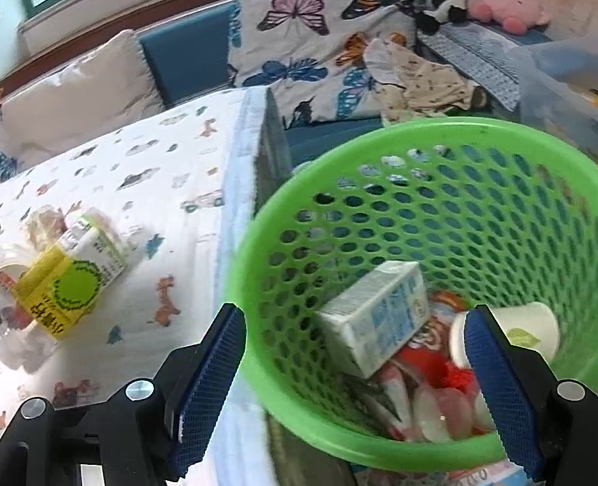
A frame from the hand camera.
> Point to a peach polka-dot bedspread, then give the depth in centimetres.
Not in frame.
> Locate a paper cup with one point.
(x=523, y=328)
